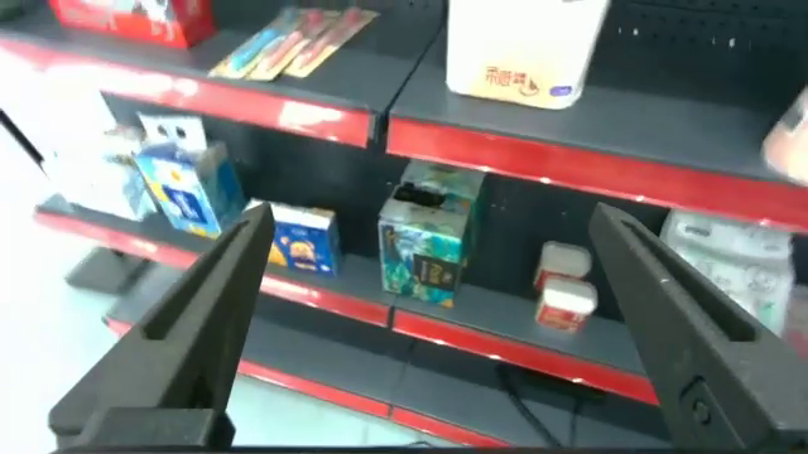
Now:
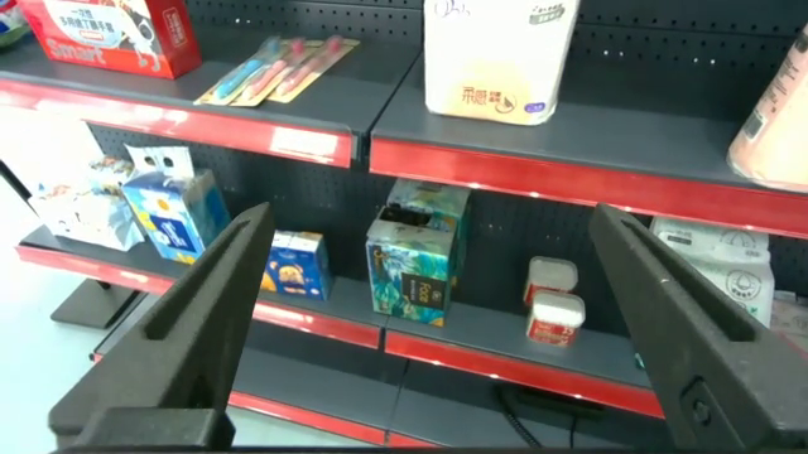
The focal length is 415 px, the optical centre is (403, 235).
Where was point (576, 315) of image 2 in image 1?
[587, 302]
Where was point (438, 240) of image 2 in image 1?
[452, 222]
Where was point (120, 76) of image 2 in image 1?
[132, 43]
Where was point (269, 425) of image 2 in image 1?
[274, 394]
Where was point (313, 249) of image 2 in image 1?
[325, 226]
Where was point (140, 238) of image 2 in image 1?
[153, 209]
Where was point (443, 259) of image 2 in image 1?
[456, 241]
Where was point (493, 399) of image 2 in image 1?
[497, 379]
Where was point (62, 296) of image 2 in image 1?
[75, 260]
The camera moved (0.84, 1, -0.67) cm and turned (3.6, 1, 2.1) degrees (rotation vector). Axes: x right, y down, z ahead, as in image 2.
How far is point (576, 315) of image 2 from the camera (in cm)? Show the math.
Same point in image 1: (587, 302)
Lens distortion: small
Without the rotation = (587, 302) rotated by (-3.6, -1, -2.1) degrees = (583, 322)
Shift in x = 583 - 576 = 7 px, too small to triangulate
Depth ~ 68.1 cm
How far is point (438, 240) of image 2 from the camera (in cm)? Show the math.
Same point in image 1: (452, 222)
Lens distortion: small
Without the rotation = (452, 222) rotated by (-3.6, -1, -2.1) degrees = (445, 246)
Shift in x = 445 - 438 = 7 px, too small to triangulate
Depth ~ 64.0 cm
